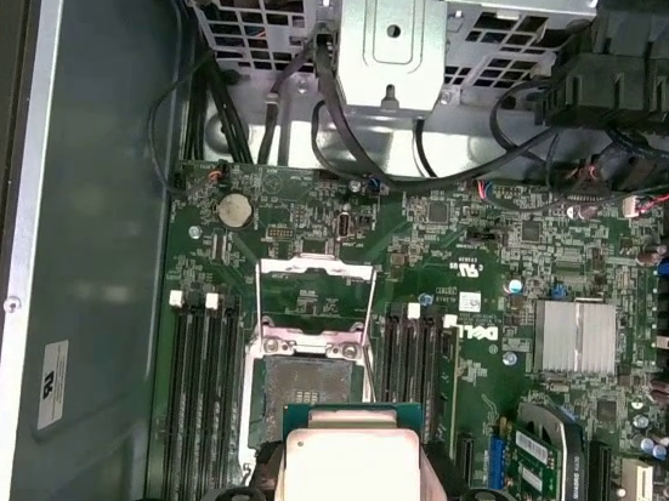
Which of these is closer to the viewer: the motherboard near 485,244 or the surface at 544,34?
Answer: The surface at 544,34
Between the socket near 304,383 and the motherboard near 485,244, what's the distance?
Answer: 5.4 inches
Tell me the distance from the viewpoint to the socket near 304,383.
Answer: 11.1 inches
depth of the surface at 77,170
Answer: 6.7 inches
